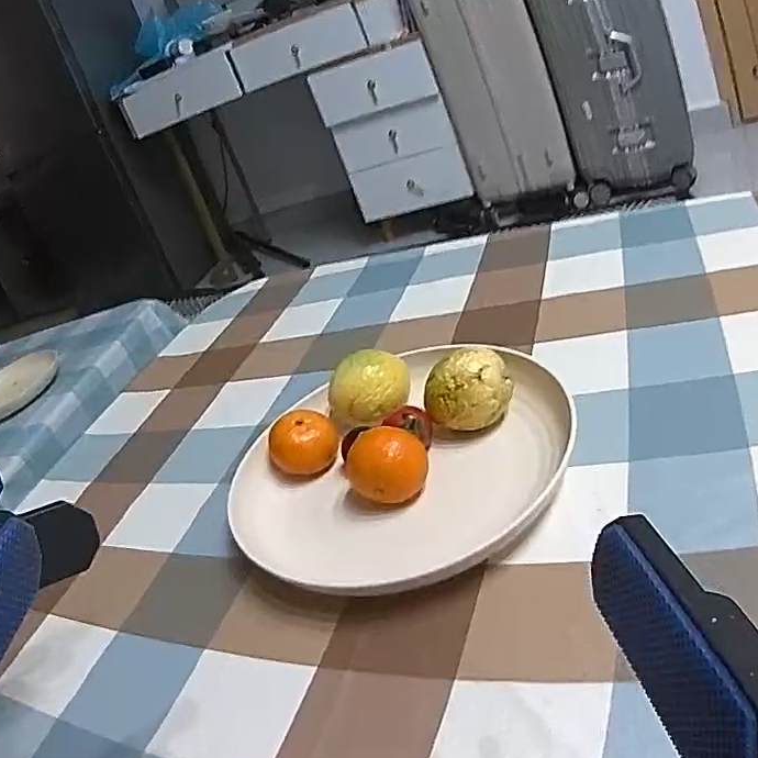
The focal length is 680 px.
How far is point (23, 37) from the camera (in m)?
1.992
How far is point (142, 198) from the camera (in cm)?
222.9
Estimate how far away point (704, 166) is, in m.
1.785
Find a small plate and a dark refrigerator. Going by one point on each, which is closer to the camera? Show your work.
Small plate: pixel (494, 480), depth ≈ 34.4 cm
Dark refrigerator: pixel (37, 24), depth ≈ 195.0 cm
Comparison: 34.4 < 195.0
Answer: small plate
